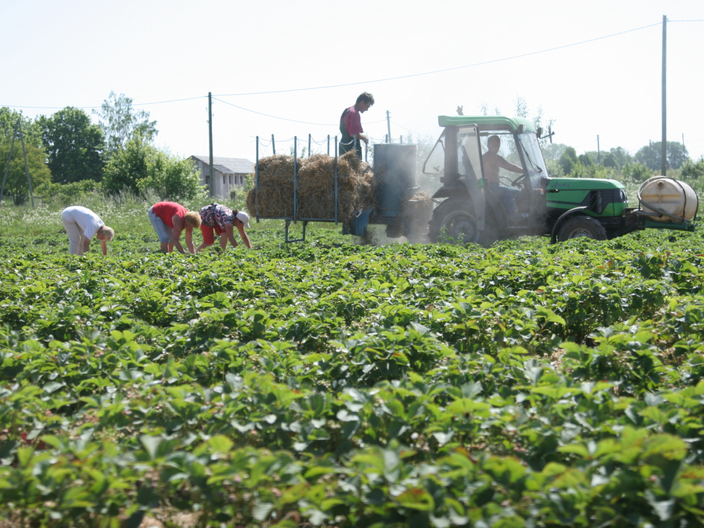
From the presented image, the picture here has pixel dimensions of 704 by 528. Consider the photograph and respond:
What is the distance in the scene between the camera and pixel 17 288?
5418 millimetres

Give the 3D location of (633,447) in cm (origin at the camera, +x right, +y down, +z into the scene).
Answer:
(96, 63, 188)

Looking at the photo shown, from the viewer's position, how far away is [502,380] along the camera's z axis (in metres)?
3.05

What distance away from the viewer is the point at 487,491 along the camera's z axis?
1823mm

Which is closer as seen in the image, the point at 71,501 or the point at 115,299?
the point at 71,501

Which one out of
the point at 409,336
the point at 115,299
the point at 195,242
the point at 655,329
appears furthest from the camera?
the point at 195,242

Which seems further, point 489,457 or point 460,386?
point 460,386

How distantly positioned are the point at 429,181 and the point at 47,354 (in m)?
8.94

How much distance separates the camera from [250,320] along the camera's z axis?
14.1 feet

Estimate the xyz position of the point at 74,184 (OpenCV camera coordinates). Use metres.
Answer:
(-29.97, -8.63, 59.72)

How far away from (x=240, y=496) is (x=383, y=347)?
4.57ft

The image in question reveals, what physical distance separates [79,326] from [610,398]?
3.94 metres

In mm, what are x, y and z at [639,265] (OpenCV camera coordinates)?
(3176, 21, 6105)

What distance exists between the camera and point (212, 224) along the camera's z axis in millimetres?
10484

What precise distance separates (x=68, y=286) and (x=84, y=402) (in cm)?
278

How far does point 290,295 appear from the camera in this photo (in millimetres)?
5094

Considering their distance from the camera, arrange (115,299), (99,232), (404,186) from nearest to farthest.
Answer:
(115,299), (99,232), (404,186)

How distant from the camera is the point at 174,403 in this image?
2.57m

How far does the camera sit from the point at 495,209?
991cm

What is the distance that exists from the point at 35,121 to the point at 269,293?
85590mm

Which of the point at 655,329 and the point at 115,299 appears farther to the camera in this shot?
the point at 115,299

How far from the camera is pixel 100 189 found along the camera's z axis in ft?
150

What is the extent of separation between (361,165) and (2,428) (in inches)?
361
